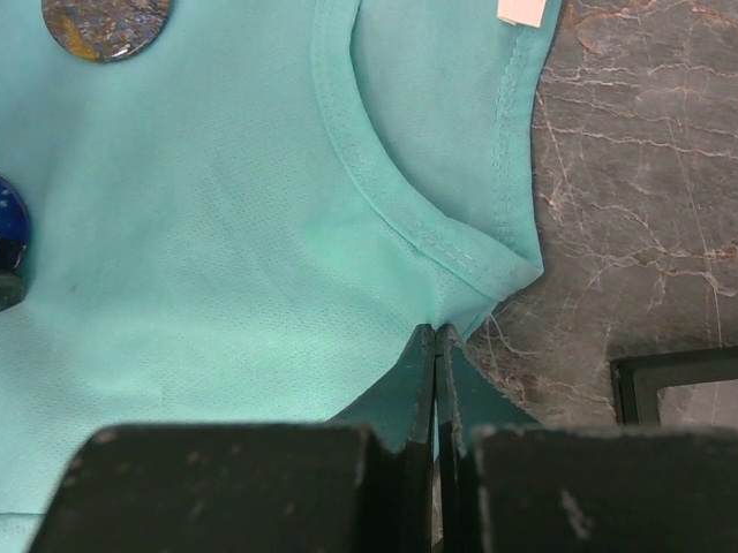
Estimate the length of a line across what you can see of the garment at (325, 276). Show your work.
True span ≈ 17.1 cm
Opposite edges: (25, 276), (537, 276)
Span in pixels = 537 - 25 = 512 px
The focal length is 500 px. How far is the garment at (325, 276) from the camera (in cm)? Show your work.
Depth = focal length · true span / span in pixels = 500 · 17.1 / 512 = 16.7 cm
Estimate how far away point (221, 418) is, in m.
0.164
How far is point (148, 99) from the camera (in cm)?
16.5
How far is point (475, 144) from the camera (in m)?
0.166
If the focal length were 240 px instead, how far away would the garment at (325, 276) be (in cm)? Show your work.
Depth = focal length · true span / span in pixels = 240 · 17.1 / 512 = 8.0 cm
